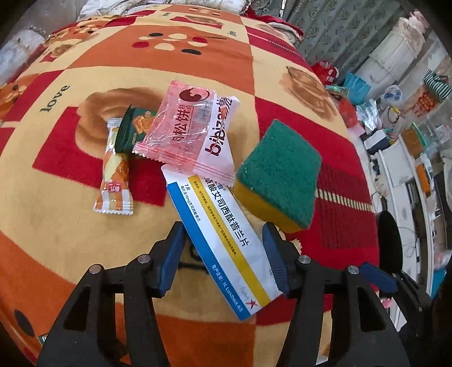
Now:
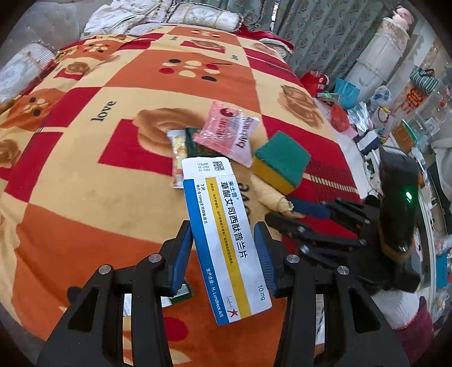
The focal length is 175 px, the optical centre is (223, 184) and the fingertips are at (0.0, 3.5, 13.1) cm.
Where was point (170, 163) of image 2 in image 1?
[100, 168]
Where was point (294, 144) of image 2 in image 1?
[299, 140]
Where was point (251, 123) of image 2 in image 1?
[229, 107]
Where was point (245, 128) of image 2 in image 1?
[220, 119]
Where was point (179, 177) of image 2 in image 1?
[105, 195]
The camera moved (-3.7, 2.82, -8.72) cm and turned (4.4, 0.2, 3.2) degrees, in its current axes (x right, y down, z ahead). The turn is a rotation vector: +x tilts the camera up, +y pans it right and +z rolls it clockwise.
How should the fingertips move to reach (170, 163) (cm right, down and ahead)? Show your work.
In image 1: (100, 168)
Lens distortion: too large to triangulate
Estimated depth ≈ 20.9 cm
Right of the camera ≈ -6.6 cm
Down from the camera ≈ -2.7 cm
From the fingertips = (right, down, depth) − fingertips = (-6.6, -2.7, 20.9) − (0.0, 3.5, 13.1) = (-6.6, -6.2, 7.8) cm
Between the fingers? no
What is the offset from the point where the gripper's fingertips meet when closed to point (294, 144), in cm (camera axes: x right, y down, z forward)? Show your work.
In image 1: (299, 140)
Lens distortion: small
Without the rotation = (299, 140) rotated by (-4.4, -0.2, -3.2) degrees = (295, 150)
Parallax in y = 150 − 144 = 6 px, too small to triangulate
Estimated depth ≈ 25.0 cm
Right of the camera ≈ 11.0 cm
Down from the camera ≈ -6.3 cm
From the fingertips = (right, down, depth) − fingertips = (11.0, -6.3, 25.0) − (0.0, 3.5, 13.1) = (11.0, -9.8, 11.9) cm
Between the fingers? no
